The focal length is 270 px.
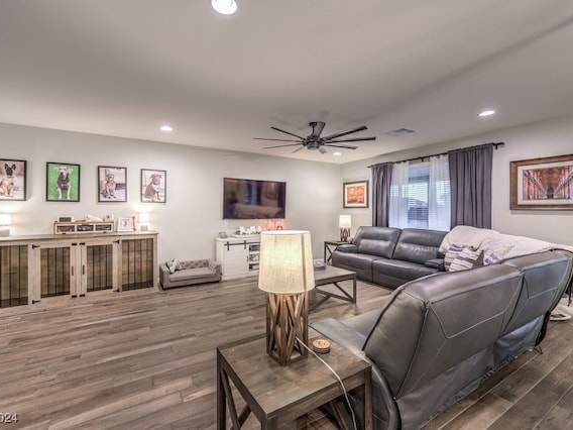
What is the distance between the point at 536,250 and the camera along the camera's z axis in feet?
10.3

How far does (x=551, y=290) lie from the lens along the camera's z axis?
2079 millimetres

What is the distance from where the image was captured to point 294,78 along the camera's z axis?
251cm

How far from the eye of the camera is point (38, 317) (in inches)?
128

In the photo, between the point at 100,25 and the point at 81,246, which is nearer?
the point at 100,25

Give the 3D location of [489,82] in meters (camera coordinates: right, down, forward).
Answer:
(1.94, -1.27, 2.60)

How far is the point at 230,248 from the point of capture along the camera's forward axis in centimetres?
507

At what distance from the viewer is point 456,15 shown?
170 centimetres

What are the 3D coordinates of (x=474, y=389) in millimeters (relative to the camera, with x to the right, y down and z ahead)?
(1357, 1255, 1960)

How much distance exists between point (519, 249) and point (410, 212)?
2.17 m

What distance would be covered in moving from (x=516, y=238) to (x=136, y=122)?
210 inches

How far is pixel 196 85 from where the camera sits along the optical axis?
8.72 feet

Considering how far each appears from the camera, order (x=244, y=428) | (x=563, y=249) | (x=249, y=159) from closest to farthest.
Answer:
(x=244, y=428)
(x=563, y=249)
(x=249, y=159)

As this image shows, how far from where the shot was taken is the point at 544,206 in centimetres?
370

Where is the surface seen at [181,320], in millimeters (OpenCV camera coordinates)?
(-1252, 1252, 3190)

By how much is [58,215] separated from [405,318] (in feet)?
16.5

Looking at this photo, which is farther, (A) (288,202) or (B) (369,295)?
(A) (288,202)

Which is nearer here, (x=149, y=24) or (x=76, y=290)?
(x=149, y=24)

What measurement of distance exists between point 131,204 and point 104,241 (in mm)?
881

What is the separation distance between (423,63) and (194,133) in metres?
3.31

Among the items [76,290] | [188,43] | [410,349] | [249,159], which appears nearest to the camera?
[410,349]

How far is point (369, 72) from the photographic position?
239 centimetres

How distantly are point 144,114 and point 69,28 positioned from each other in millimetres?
1651
